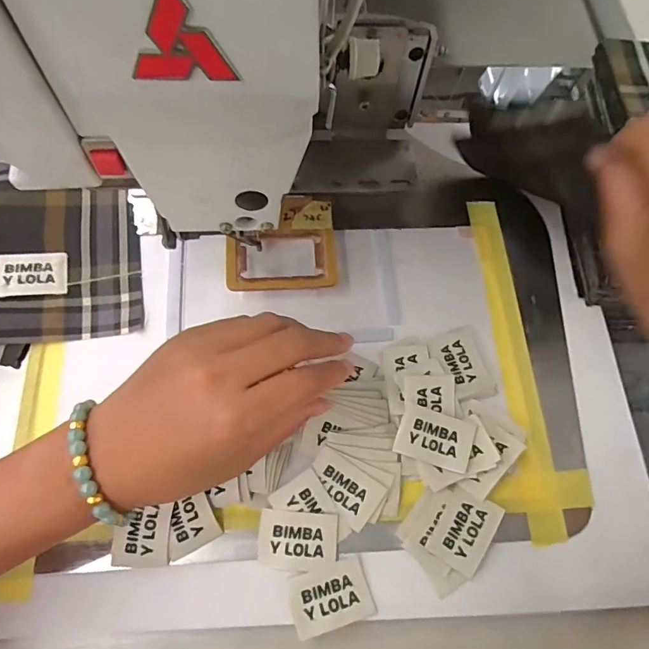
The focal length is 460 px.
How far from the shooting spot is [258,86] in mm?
186

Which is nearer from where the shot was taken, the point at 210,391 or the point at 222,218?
the point at 210,391

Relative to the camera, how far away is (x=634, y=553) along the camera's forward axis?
293mm

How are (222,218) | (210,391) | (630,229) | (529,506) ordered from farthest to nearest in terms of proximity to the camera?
(529,506), (222,218), (630,229), (210,391)

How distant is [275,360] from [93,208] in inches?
9.84

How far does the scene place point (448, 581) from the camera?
0.279 meters

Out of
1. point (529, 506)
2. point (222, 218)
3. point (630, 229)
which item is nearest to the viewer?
point (630, 229)

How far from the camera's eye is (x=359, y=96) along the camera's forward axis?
35.4 centimetres

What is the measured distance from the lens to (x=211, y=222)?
0.275m

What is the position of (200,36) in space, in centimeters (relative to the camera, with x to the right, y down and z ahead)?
(-4.4, -10.2, 16.7)

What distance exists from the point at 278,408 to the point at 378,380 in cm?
12.6

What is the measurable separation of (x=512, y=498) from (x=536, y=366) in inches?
3.87

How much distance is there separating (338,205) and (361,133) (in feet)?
0.193

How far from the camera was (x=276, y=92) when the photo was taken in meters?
0.189

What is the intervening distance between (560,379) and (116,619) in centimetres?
33.8

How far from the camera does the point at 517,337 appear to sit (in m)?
0.350

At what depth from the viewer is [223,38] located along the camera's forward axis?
0.548 ft

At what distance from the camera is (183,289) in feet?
1.158

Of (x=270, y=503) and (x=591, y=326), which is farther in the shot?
(x=591, y=326)

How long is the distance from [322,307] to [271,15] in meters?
0.208

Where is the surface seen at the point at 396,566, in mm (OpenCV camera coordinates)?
(45, 150, 280)

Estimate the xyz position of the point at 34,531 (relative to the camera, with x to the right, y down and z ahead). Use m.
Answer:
(-0.133, 0.095, 0.208)

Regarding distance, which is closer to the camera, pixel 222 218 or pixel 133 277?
pixel 222 218
